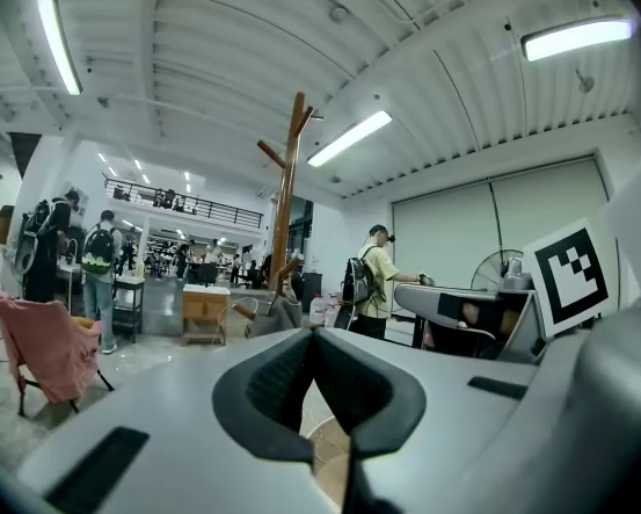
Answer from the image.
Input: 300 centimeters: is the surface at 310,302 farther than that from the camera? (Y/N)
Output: Y
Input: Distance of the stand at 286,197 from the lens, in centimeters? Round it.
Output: 43
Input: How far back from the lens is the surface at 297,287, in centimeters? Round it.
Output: 423
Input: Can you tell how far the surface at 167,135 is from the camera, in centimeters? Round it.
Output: 189
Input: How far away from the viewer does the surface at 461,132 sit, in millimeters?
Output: 1727
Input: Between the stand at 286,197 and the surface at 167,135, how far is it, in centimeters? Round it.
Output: 336
